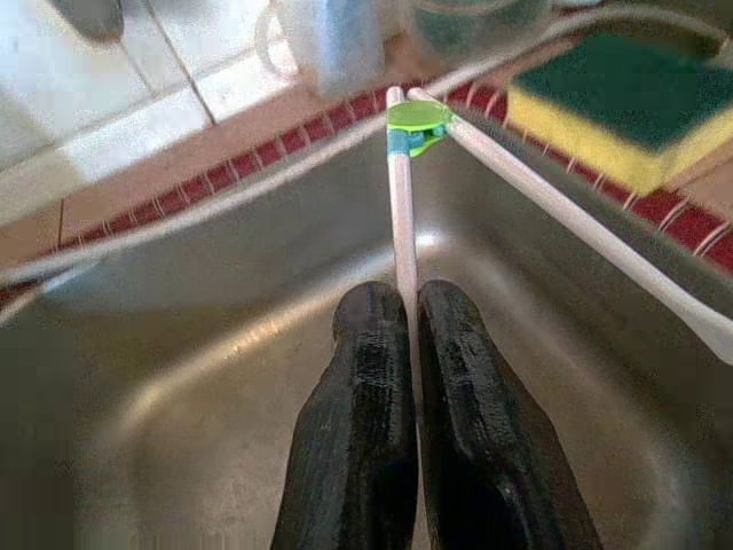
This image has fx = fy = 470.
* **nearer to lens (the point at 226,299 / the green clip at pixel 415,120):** green clip at pixel 415,120
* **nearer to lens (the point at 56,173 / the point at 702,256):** point at 702,256
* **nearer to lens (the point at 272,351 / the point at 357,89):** point at 357,89
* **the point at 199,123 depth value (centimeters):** 37
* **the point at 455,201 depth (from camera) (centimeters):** 37
